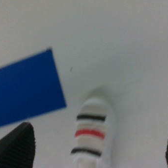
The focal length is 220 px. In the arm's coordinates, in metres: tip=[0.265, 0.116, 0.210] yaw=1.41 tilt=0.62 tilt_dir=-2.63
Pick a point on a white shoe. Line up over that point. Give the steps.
White shoe: at (93, 131)
Going straight down, the gripper lands at: (152, 119)
Gap right in the image ≈ -0.065 m
Gap up in the image ≈ -0.015 m
Image right, in the arm's axes = (cos(yaw), sin(yaw)) = (cos(1.41), sin(1.41)) = (0.160, 0.987)
Image up, in the arm's axes = (-sin(yaw), cos(yaw)) = (-0.987, 0.160)
Move = gap right × image right + gap up × image up = -0.065 × (0.160, 0.987) + (-0.015) × (-0.987, 0.160) = (0.004, -0.067) m
New position = tip + move = (0.265, 0.116) + (0.004, -0.067) = (0.269, 0.049) m
Length of the move = √(0.004² + (-0.067)²) = 0.067 m
Lined up to begin with (within 0.02 m)? 0.067 ≥ 0.02, so no
